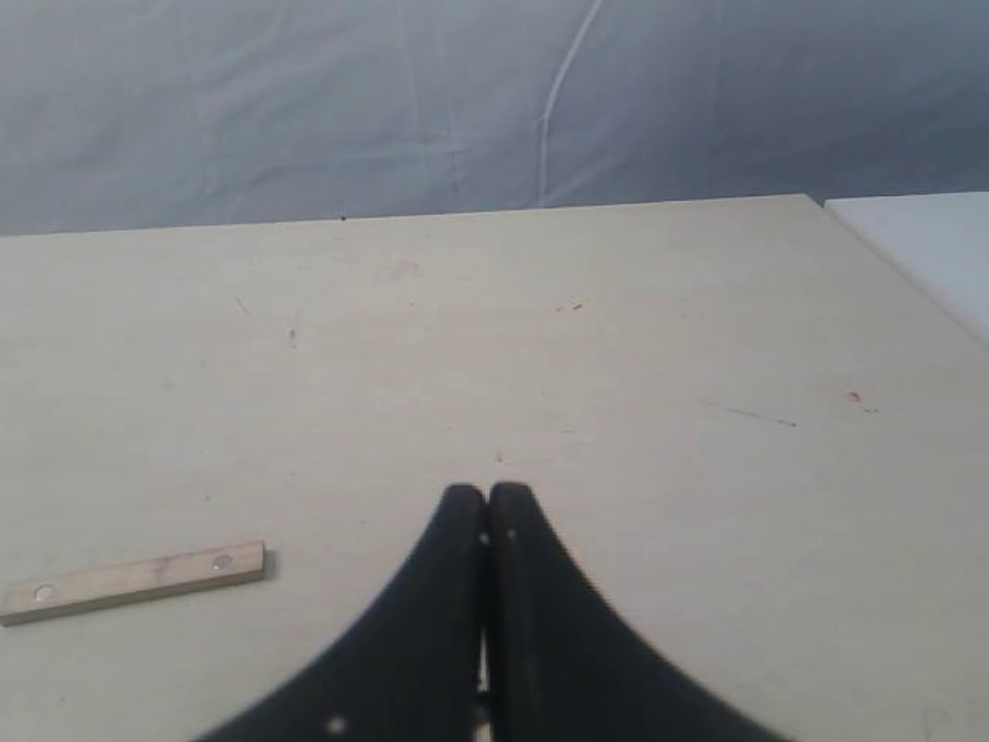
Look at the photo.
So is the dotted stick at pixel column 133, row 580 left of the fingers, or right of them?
Left.
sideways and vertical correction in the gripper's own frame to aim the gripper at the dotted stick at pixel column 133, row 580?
Left 155 mm, then down 145 mm.
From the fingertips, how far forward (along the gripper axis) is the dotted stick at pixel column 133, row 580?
180 mm.
